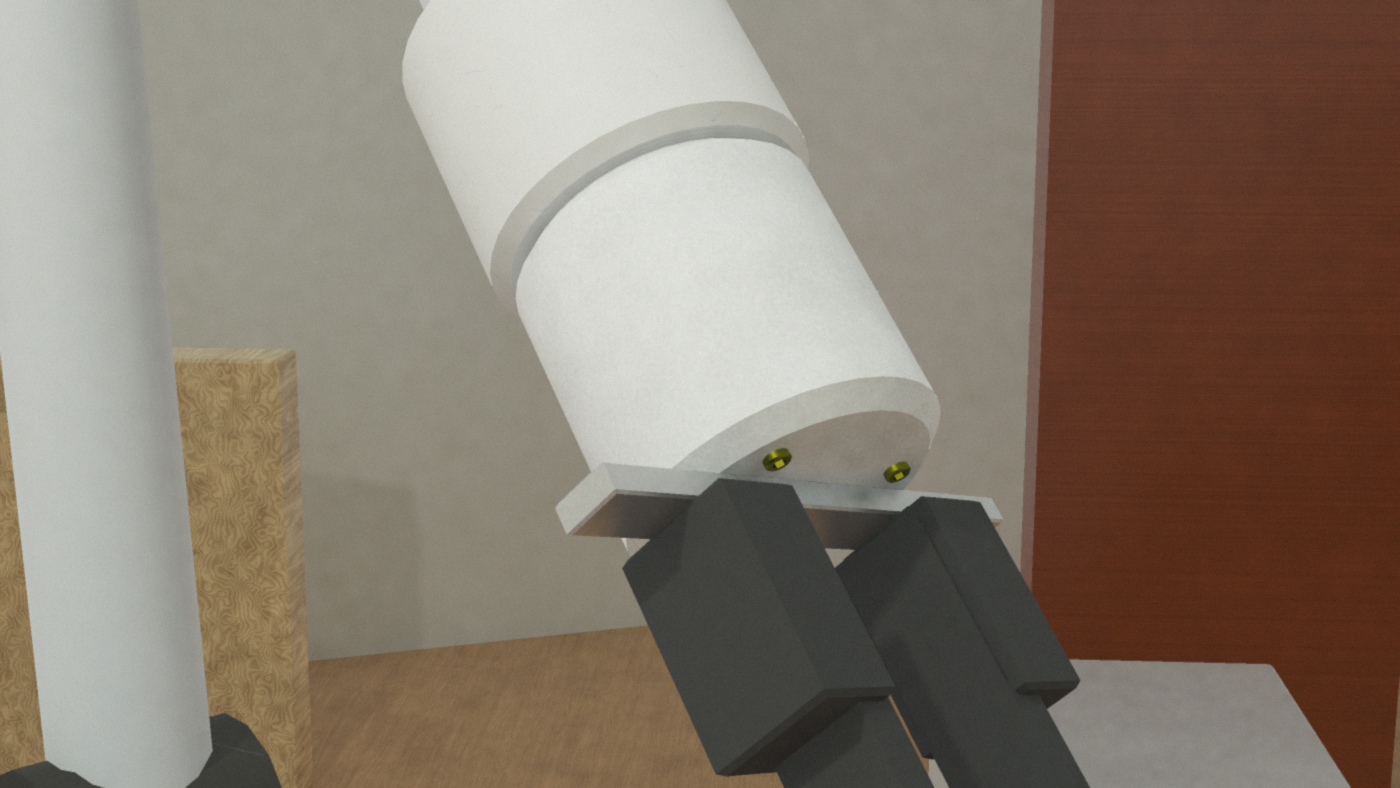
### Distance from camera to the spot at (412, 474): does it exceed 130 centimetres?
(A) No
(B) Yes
(B) Yes

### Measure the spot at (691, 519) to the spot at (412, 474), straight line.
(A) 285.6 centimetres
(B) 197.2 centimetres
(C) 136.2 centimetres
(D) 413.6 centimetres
(A) 285.6 centimetres

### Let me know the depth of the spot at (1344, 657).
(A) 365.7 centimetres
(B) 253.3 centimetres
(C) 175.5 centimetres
(B) 253.3 centimetres

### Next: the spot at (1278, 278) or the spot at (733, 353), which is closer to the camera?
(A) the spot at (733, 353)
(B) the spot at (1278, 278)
(A) the spot at (733, 353)

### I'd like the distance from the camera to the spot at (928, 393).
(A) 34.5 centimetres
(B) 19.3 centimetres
(A) 34.5 centimetres

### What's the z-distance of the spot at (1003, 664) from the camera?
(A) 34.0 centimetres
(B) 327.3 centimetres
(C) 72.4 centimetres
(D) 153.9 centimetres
(A) 34.0 centimetres

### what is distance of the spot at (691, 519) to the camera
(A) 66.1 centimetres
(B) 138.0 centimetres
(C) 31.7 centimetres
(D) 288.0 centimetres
(C) 31.7 centimetres

